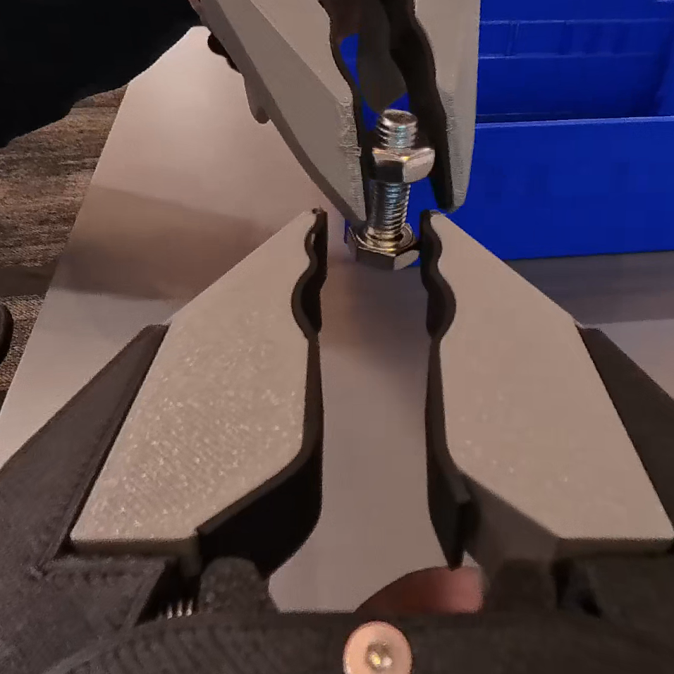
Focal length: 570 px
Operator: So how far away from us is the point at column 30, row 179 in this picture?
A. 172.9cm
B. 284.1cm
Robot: A
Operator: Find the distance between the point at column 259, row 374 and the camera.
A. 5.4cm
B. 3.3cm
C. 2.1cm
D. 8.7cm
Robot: D
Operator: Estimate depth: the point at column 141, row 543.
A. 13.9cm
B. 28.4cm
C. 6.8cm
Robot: C
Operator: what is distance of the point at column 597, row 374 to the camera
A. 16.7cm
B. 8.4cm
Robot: B
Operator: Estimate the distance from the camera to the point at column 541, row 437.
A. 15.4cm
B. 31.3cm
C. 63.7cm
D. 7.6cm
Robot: D
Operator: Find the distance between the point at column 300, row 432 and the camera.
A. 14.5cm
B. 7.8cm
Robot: B
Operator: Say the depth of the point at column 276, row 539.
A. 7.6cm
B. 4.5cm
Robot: A
